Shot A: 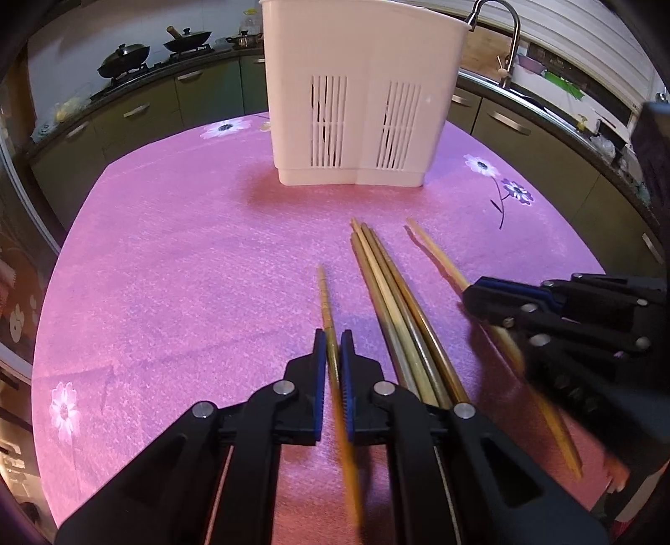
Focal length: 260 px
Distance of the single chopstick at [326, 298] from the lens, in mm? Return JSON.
{"value_mm": 145}

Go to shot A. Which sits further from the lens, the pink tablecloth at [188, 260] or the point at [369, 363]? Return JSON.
{"value": "pink tablecloth at [188, 260]"}

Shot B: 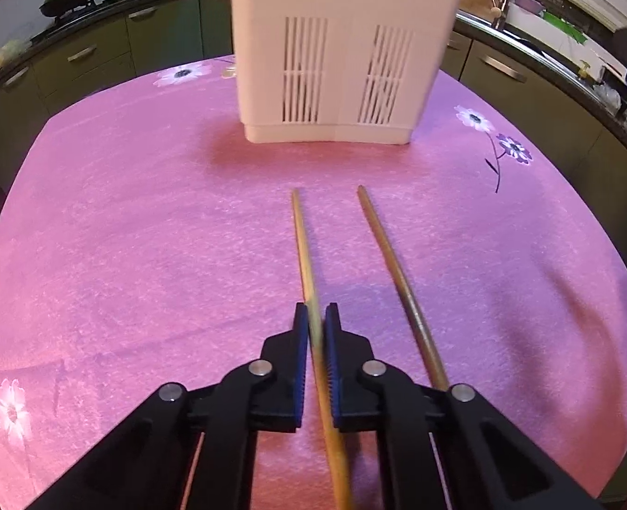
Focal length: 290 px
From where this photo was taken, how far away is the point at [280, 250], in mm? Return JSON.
{"value_mm": 151}

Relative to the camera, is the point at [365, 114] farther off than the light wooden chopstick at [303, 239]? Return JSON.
{"value": true}

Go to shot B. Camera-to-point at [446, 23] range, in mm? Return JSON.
{"value_mm": 119}

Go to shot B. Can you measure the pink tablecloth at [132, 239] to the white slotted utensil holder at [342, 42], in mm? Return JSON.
{"value_mm": 171}

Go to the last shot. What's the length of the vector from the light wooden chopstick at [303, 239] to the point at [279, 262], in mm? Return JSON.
{"value_mm": 18}

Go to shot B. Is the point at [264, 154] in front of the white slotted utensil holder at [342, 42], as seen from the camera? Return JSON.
{"value": false}

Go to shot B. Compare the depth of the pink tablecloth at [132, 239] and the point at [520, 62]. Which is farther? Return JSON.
{"value": "point at [520, 62]"}

